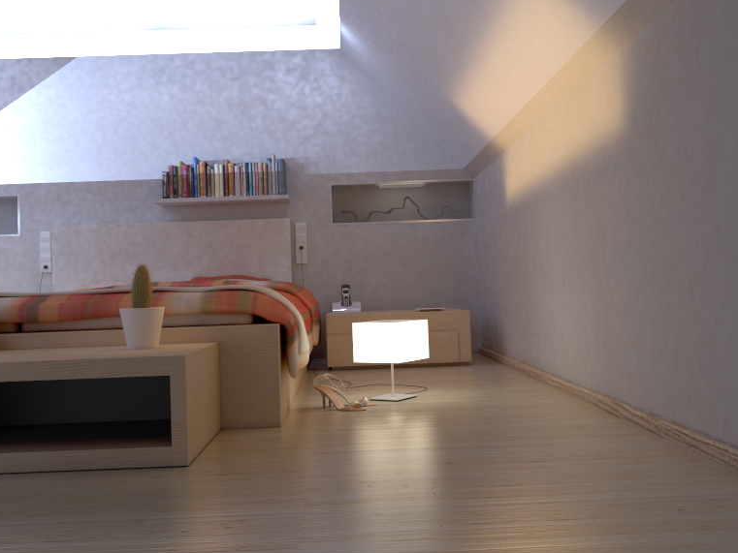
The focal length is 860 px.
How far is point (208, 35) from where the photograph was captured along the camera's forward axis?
19.9 ft

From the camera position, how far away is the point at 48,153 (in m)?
6.03

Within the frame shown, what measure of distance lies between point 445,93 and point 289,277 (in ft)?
5.87

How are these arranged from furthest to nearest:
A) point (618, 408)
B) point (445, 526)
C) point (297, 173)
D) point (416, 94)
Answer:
1. point (297, 173)
2. point (416, 94)
3. point (618, 408)
4. point (445, 526)

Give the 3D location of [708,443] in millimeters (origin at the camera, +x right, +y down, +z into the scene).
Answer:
(878, 431, 2250)

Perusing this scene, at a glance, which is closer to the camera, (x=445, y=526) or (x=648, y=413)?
(x=445, y=526)

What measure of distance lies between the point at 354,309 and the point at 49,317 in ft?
9.50

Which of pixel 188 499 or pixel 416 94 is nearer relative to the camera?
pixel 188 499

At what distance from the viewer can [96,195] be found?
6030 mm

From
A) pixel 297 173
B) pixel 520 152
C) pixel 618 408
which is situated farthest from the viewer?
pixel 297 173

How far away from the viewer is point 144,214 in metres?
6.04

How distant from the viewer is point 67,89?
6039 mm

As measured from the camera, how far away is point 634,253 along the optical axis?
280cm

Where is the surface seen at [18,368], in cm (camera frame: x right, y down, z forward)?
(-96, 25, 237)

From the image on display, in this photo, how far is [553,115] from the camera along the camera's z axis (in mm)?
3777

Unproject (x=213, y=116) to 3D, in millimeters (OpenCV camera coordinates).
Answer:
(-1103, -1137, 6067)

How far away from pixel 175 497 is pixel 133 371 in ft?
1.57

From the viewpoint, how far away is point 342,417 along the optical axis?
3.20 metres

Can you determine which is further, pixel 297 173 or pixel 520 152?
pixel 297 173

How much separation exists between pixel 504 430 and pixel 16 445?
1.49m

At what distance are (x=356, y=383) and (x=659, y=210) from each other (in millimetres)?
2174

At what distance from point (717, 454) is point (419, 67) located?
10.6ft

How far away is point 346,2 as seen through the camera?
4.99 meters
